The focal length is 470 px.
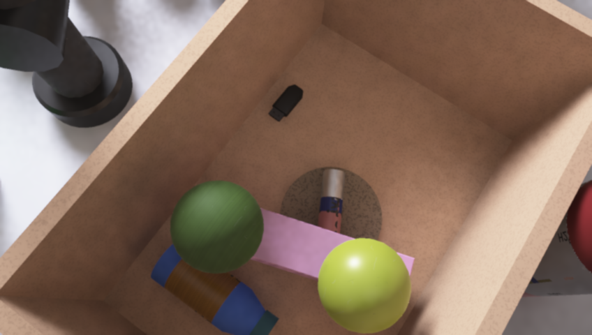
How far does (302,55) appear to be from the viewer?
1.648 ft

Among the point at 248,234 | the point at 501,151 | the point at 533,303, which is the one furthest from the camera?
the point at 501,151

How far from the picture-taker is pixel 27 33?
0.325m

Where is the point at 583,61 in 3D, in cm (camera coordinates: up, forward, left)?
(7.8, 34.6, -21.1)

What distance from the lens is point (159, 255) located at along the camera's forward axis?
43.8 centimetres

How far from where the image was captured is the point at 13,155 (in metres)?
0.465

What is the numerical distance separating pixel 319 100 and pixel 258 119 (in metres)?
0.066

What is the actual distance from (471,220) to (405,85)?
0.511 feet

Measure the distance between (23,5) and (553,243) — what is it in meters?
0.399

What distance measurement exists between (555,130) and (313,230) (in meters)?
0.204

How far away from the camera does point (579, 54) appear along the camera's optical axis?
0.343 meters

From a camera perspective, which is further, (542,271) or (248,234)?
(542,271)

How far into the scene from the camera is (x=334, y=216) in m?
0.428

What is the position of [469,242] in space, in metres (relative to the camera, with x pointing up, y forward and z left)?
(-0.063, 0.393, -0.145)

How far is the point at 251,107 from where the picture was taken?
1.552 feet

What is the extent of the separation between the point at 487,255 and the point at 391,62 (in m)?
0.241

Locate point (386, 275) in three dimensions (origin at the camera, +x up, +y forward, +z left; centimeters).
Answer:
(-7.1, 31.1, -6.0)

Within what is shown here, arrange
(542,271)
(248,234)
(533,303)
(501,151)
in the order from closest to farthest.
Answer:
(248,234)
(542,271)
(533,303)
(501,151)

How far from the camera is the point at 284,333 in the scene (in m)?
0.421

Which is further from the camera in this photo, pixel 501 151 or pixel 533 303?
pixel 501 151

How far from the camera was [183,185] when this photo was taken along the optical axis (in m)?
0.434

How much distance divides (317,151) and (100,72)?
0.728 feet
